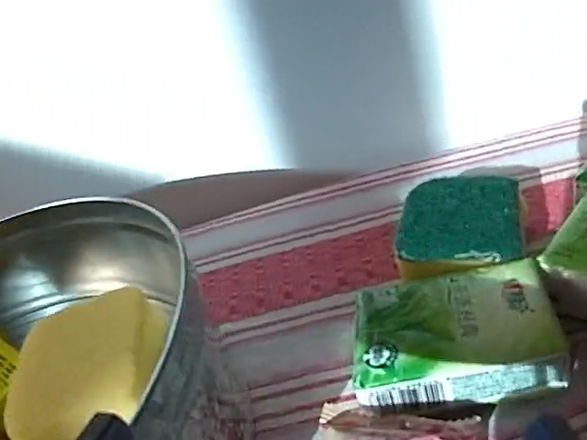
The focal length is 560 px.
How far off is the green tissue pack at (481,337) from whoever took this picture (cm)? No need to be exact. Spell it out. eighteen centimetres
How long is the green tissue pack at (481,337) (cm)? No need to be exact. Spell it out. seven centimetres
